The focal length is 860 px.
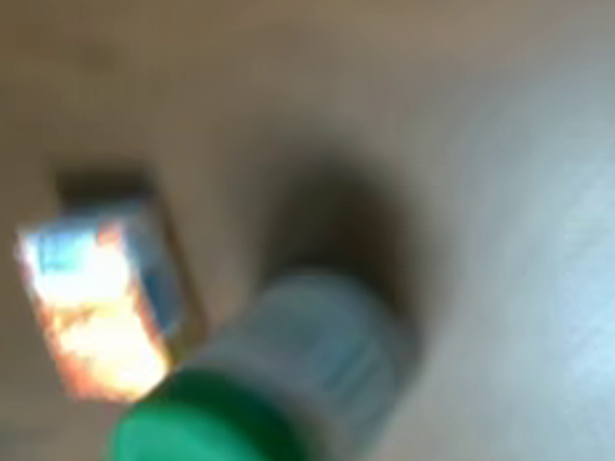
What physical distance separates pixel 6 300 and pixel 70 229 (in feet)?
0.34

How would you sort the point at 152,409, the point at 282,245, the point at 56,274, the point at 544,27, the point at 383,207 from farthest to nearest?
the point at 56,274
the point at 282,245
the point at 383,207
the point at 152,409
the point at 544,27

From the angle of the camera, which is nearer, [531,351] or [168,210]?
[531,351]

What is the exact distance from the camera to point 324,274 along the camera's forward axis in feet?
1.00

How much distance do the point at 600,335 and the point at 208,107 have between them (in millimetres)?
151

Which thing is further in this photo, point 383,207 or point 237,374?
point 383,207

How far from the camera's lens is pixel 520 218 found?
0.838 ft

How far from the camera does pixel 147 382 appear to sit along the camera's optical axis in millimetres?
343

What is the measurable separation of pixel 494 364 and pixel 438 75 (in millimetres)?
100

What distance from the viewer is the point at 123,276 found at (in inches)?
12.84

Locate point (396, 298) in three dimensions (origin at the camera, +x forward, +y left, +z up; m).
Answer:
(0.293, -0.031, -0.023)

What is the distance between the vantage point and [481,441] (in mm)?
302

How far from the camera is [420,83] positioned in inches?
10.01

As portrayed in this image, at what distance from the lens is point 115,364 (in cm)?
34.6

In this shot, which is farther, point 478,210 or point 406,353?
point 406,353

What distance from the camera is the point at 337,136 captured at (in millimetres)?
277

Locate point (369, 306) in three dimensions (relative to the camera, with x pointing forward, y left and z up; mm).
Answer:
(294, -22, -26)

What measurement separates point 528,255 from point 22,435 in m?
0.31

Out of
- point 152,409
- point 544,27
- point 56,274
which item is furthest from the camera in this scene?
point 56,274

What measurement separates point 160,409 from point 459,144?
118mm

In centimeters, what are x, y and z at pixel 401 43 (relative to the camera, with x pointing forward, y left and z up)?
(25.2, -2.8, 5.5)

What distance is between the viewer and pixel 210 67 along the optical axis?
0.960ft

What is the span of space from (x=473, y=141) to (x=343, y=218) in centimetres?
5.8
